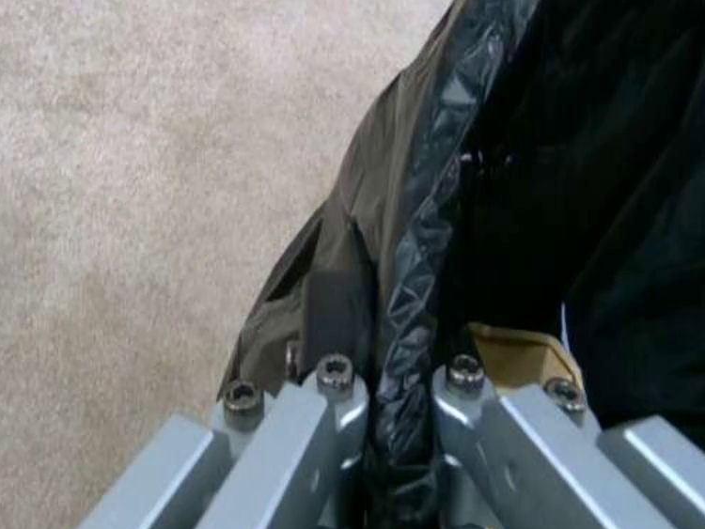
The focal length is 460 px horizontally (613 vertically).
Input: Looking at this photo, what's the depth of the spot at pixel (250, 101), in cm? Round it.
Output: Approximately 65 centimeters
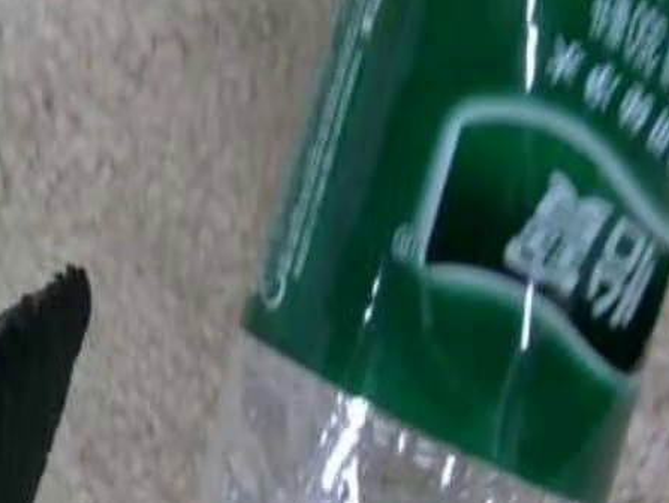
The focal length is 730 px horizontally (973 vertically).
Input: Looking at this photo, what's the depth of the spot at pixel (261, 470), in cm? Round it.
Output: Approximately 10 centimeters
